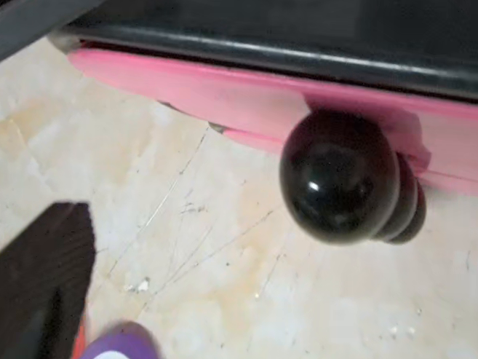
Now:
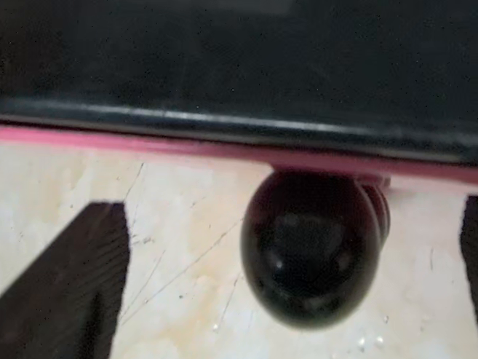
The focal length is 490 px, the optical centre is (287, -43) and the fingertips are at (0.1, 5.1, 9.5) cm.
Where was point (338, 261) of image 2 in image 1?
[361, 189]
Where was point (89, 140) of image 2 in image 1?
[165, 65]
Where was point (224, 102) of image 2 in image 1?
[275, 37]
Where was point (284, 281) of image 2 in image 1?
[314, 200]
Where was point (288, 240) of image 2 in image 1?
[321, 166]
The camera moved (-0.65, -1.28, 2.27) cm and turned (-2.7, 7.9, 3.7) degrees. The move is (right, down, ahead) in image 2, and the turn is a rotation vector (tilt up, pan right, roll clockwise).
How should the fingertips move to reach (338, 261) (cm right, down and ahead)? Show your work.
In image 1: (361, 189)
Lens distortion: small
With the camera's turn undone = (361, 189) rotated by (2.7, -7.9, -3.7) degrees = (306, 156)
Shift in y = 156 - 261 = -105 px
Pixels from centre = 156 - (-43) = 199 px
Depth = (focal length * move down - pixels from centre * move ahead) / shift = (490 * (-1.28) - 199 * 2.27) / (-105) = (-627.2 - 451.73) / (-105) = -1078.93 / (-105) = 10.3 cm
Right of the camera: about 1.1 cm
Down from the camera: about 6.0 cm
From the fingertips = (right, down, depth) - fingertips = (1.1, 6.0, 10.3) - (0.1, 5.1, 9.5) = (1.0, 0.9, 0.8) cm
If I closed now, would that point be between the fingertips? maybe
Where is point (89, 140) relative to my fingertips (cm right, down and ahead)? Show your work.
In image 1: (165, 65)
Lens distortion: small
With the camera's turn undone = (165, 65) rotated by (2.7, -7.9, -3.7) degrees = (99, 55)
Shift in y = 55 - 140 = -85 px
Pixels from centre = 55 - (-43) = 98 px
Depth = (focal length * move down - pixels from centre * move ahead) / shift = (490 * (-1.28) - 98 * 2.27) / (-85) = (-627.2 - 222.46) / (-85) = -849.66 / (-85) = 10.0 cm
Right of the camera: about -4.1 cm
Down from the camera: about 3.5 cm
From the fingertips = (right, down, depth) - fingertips = (-4.1, 3.5, 10.0) - (0.1, 5.1, 9.5) = (-4.2, -1.6, 0.5) cm
If I closed now, would that point be between the fingertips? maybe
